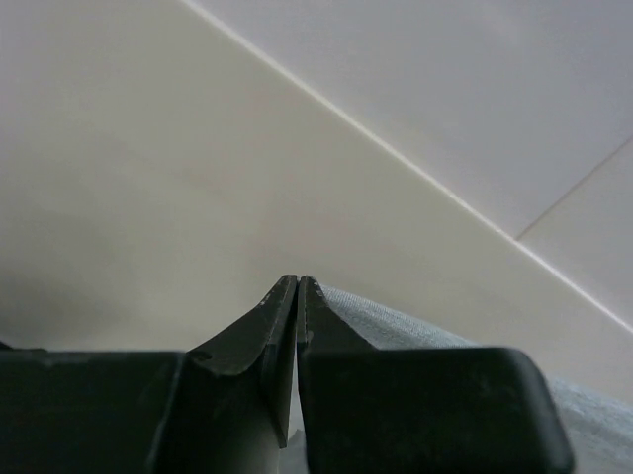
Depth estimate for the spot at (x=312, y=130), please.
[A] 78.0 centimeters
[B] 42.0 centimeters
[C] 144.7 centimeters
[B] 42.0 centimeters
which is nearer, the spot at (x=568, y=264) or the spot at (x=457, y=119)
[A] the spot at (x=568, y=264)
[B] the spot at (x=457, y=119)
[B] the spot at (x=457, y=119)
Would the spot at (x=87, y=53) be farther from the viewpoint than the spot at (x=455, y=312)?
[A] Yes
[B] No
[B] No
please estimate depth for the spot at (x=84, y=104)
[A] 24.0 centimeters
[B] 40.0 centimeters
[B] 40.0 centimeters
